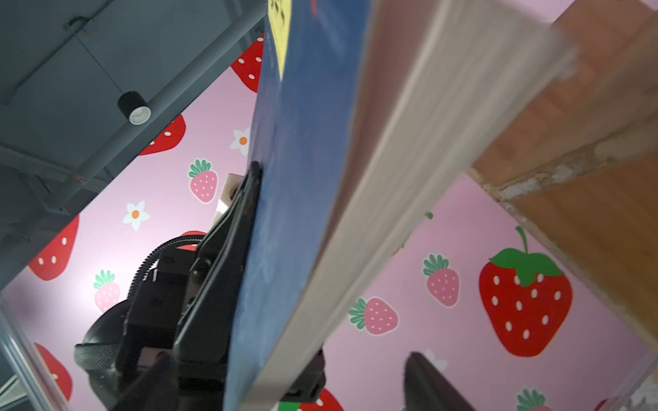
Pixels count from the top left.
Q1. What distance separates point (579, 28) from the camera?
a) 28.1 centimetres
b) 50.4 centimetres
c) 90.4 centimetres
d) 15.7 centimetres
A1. a) 28.1 centimetres

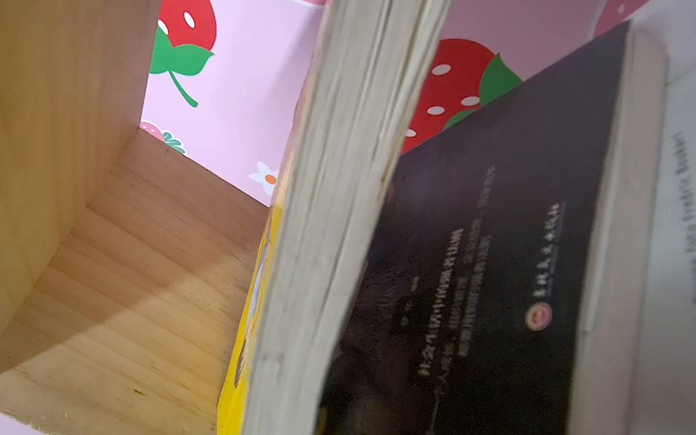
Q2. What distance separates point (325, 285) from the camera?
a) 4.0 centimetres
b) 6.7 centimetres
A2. b) 6.7 centimetres

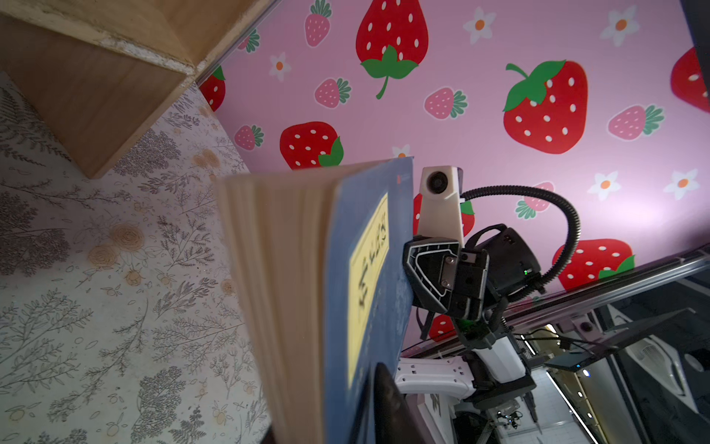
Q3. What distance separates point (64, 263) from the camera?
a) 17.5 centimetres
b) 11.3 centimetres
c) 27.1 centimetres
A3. c) 27.1 centimetres

